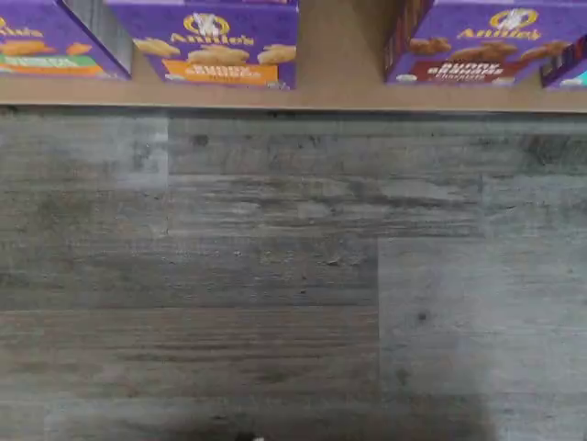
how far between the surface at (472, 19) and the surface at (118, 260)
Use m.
0.453 m.
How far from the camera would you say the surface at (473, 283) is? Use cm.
65.8 cm.
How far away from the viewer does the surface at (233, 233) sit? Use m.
0.652 m.
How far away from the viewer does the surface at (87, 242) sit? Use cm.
64.6 cm.
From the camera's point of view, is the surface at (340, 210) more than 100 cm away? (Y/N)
N.
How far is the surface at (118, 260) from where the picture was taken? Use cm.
64.6 cm.
